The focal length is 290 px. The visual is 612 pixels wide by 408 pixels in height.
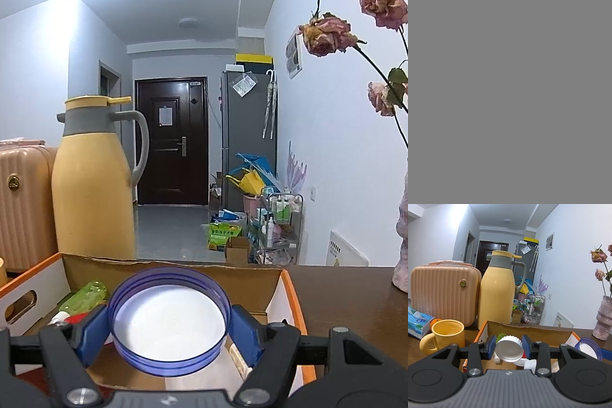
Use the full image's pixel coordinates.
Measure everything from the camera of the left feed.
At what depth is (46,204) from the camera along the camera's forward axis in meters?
0.44

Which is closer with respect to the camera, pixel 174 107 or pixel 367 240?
pixel 367 240

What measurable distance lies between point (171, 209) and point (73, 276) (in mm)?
4255

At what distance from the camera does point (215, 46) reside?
406.7cm

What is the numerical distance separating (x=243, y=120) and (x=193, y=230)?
146.0 cm

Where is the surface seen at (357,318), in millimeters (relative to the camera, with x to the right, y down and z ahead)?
(229, 157, 362)

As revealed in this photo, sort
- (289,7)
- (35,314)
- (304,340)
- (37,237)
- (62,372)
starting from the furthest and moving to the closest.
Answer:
(289,7) → (37,237) → (35,314) → (304,340) → (62,372)

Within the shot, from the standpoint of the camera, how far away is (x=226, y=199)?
10.234 ft

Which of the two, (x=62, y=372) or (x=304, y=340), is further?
(x=304, y=340)

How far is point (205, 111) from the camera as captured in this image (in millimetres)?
4485

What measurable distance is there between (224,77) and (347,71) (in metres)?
1.86

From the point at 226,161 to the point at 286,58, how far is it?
3.969 feet

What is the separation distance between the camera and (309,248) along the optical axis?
5.883ft

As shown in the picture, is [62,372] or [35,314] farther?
[35,314]

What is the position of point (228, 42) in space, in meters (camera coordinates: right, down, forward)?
(0.446, -2.501, 4.033)

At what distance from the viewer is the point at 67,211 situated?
1.405 ft

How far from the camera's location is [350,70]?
3.716 feet

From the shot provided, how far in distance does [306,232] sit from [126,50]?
395.5 centimetres

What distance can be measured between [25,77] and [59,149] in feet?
9.15

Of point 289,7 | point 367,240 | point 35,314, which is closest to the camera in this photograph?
point 35,314

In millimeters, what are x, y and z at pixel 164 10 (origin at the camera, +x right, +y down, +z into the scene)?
(-403, -2412, 3028)

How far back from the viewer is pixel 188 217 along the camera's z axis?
4152mm

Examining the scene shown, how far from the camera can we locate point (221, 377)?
21.0 cm
